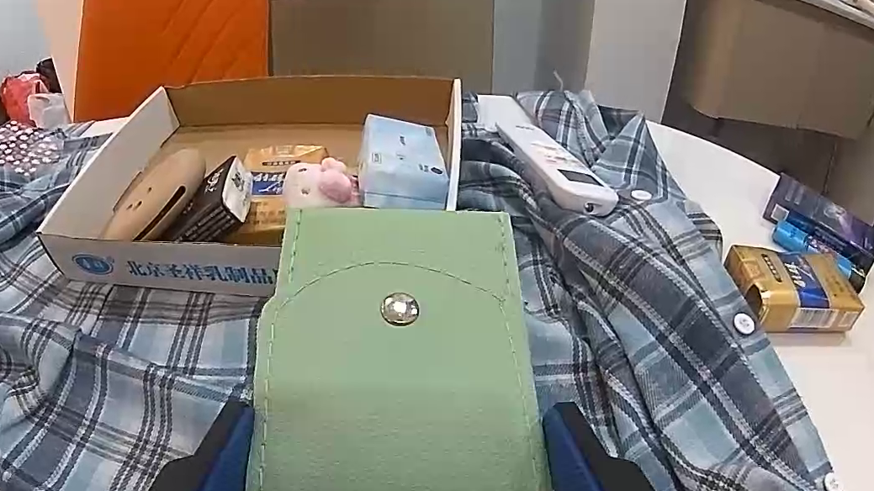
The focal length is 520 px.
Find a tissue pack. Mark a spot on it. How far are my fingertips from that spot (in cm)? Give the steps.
Where the fingertips would meet: at (405, 417), depth ≈ 12.9 cm
Tissue pack: at (402, 162), depth ≈ 24.9 cm
Ahead = object depth − fingertip depth = 24.9 − 12.9 = 12.0 cm
Right of the fingertips ≈ 0.0 cm
Down from the fingertips ≈ -9.1 cm
Straight-line distance = √(ahead² + right² + down²) = √(12.0² + 0.0² + (-9.1)²) = 15.1 cm
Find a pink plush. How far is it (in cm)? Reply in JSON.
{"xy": [322, 183], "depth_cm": 25.2}
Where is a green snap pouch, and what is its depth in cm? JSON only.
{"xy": [398, 372], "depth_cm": 12.4}
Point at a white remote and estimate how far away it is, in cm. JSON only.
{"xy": [556, 166], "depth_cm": 29.5}
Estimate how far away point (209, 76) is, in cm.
58.9
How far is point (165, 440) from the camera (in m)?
0.20
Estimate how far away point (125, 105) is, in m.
0.66
